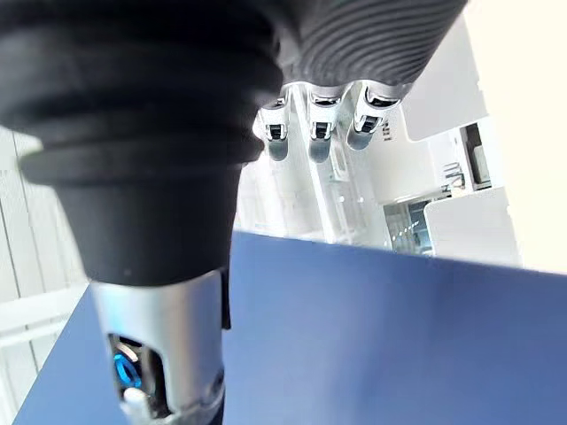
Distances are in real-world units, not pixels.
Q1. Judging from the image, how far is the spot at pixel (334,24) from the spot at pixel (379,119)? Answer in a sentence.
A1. The real-world distance between the spot at pixel (334,24) and the spot at pixel (379,119) is approximately 10.4 cm.

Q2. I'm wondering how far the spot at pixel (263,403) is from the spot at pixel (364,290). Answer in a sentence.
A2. The distance of the spot at pixel (364,290) from the spot at pixel (263,403) is about 7.1 cm.

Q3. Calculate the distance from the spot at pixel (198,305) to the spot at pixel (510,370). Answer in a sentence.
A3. As the crow flies, the spot at pixel (198,305) to the spot at pixel (510,370) is 11.5 cm.

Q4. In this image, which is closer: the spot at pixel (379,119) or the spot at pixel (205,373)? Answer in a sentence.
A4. Comparing the spot at pixel (379,119) with the spot at pixel (205,373), the nearer to the camera is the spot at pixel (205,373).

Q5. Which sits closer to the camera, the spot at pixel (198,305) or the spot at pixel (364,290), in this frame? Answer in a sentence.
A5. Looking at the spot at pixel (198,305) and the spot at pixel (364,290), what sits nearer the lens is the spot at pixel (198,305).

